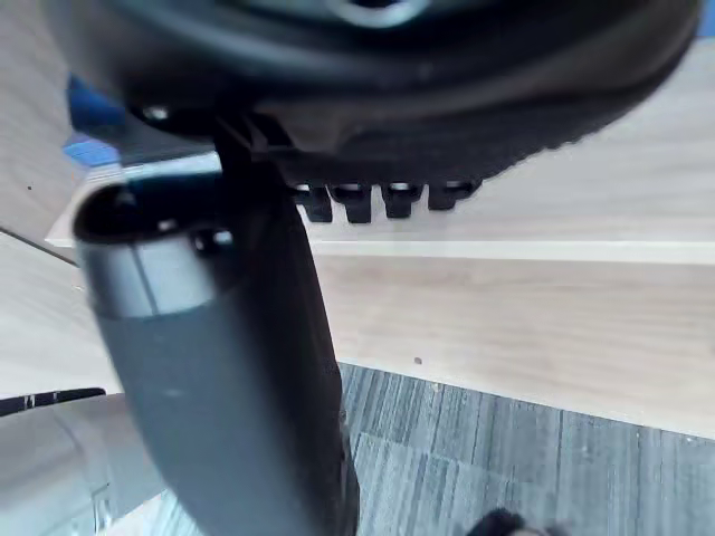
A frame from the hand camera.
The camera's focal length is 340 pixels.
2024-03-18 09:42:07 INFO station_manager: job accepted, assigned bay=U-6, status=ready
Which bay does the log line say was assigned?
Bay U-6
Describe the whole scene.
Large, dark gripper parts fill the top and left of the view, close to the camera and partly blurred. Behind them are pale panels with a wood grain, and a streaky grey floor shows at the bottom. There are bits of blue near the upper left and a rounded, pale grey object at the lower left.
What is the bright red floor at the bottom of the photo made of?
The floor isn't red; it is a streaky grey-blue and looks like carpet.
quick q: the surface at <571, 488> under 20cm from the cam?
no
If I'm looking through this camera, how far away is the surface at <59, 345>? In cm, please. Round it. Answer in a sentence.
The depth is 51cm.
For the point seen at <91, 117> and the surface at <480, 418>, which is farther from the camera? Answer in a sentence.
That would be the surface at <480, 418>.
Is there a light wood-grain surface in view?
Yes, a pale surface with a wood-grain look is in view.
